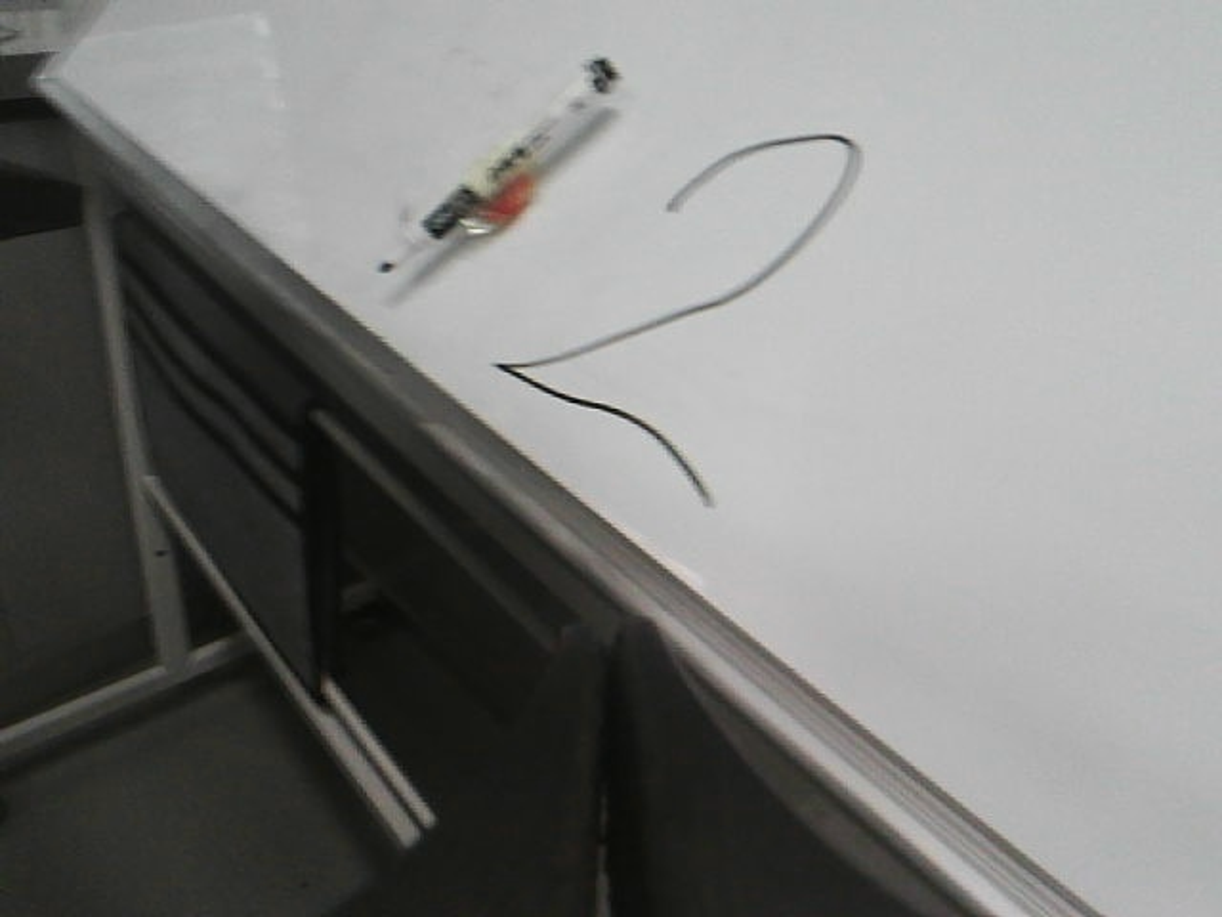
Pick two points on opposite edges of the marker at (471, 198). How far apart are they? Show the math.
True size ≈ 14.6 cm
Edges: (391, 270), (616, 68)
Apparent size = √((616 - 391)² + (270 - 68)²) = 302 px
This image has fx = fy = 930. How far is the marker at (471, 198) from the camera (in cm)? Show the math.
Distance = focal length · true size / apparent size = 930 · 14.6 / 302 = 45.0 cm
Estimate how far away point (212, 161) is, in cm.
59.9
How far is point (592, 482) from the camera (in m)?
0.35
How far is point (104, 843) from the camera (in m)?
1.15
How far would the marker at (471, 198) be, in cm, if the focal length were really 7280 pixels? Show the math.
Distance = focal length · true size / apparent size = 7280 · 14.6 / 302 = 351.9 cm
